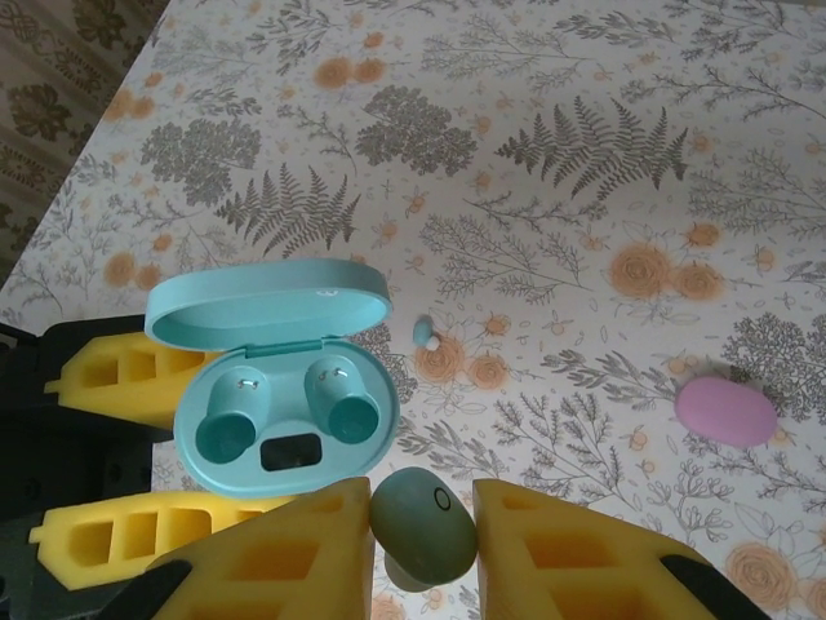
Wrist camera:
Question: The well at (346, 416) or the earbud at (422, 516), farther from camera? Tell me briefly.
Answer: Looks like the well.

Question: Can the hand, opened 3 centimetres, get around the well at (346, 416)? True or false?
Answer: True

